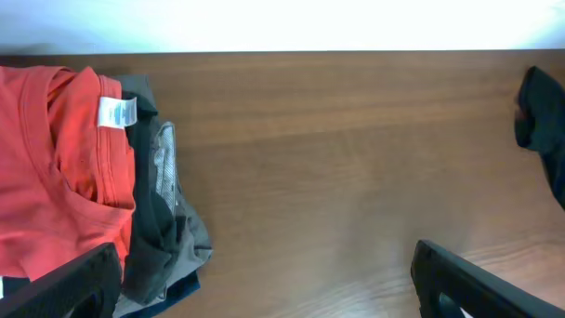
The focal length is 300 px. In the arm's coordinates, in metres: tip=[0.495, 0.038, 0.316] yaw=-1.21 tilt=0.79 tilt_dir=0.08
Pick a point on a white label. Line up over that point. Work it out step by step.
White label: at (117, 110)
Spot straight below the gripper: (201, 247)
Error right in the picture ≈ -0.097 m
Error up in the picture ≈ 0.131 m
Picture right, in the arm's axes = (cos(yaw), sin(yaw)) = (cos(-1.21), sin(-1.21)) = (0.353, -0.936)
Picture up, in the arm's axes = (-sin(yaw), cos(yaw)) = (0.936, 0.353)
Move = error right × picture right + error up × picture up = -0.097 × (0.353, -0.936) + 0.131 × (0.936, 0.353) = (0.088, 0.137) m
New position = tip + move = (0.495, 0.038) + (0.088, 0.137) = (0.583, 0.175) m
Length of the move = √(0.088² + 0.137²) = 0.163 m
Lined up to begin with (within 0.02 m)? 0.163 ≥ 0.02, so no
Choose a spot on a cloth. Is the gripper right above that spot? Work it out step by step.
Cloth: at (54, 175)
Spot straight below the gripper: (201, 247)
Error right in the picture ≈ -0.143 m
Error up in the picture ≈ 0.063 m
Picture right, in the arm's axes = (cos(yaw), sin(yaw)) = (cos(-1.21), sin(-1.21)) = (0.353, -0.936)
Picture up, in the arm's axes = (-sin(yaw), cos(yaw)) = (0.936, 0.353)
Move = error right × picture right + error up × picture up = -0.143 × (0.353, -0.936) + 0.063 × (0.936, 0.353) = (0.008, 0.156) m
New position = tip + move = (0.495, 0.038) + (0.008, 0.156) = (0.503, 0.194) m
Length of the move = √(0.008² + 0.156²) = 0.156 m
Lined up (within 0.02 m)? 0.156 ≥ 0.02, so no
